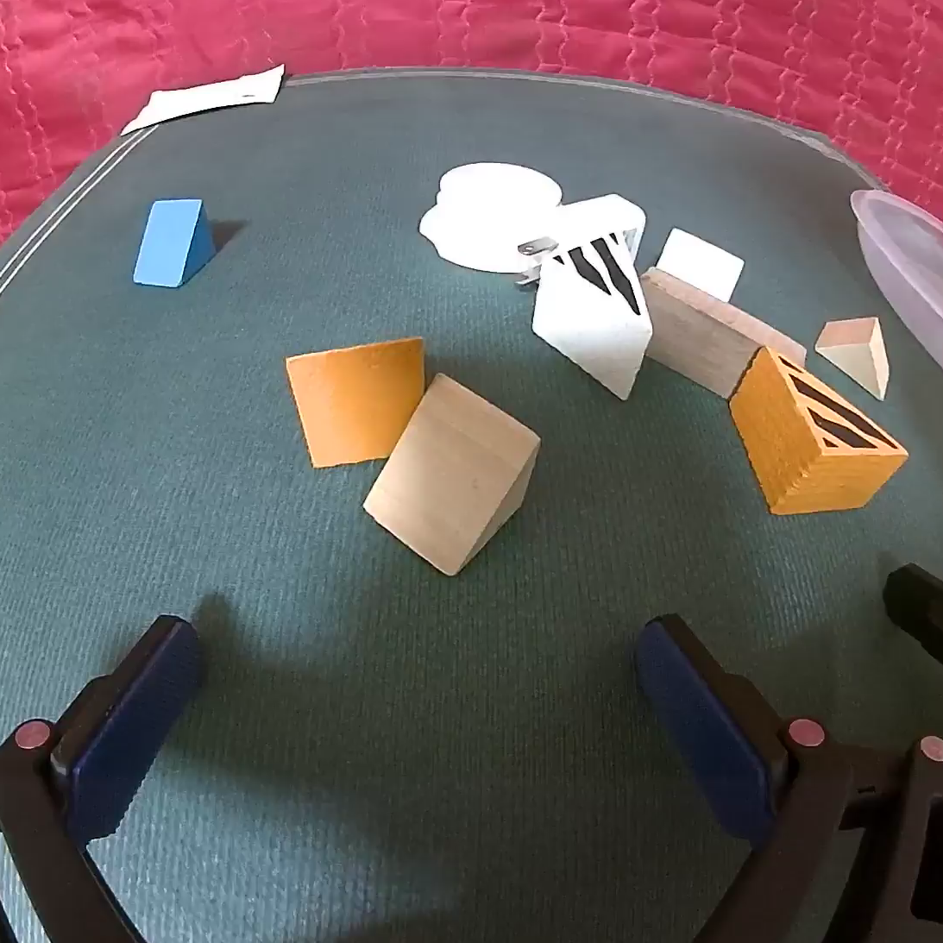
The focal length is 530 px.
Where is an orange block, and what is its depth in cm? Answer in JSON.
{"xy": [357, 399], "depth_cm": 12.3}
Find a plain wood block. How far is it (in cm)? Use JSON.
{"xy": [458, 472], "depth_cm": 11.6}
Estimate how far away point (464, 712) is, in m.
0.102
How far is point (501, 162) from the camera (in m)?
0.259
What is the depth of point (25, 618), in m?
0.111
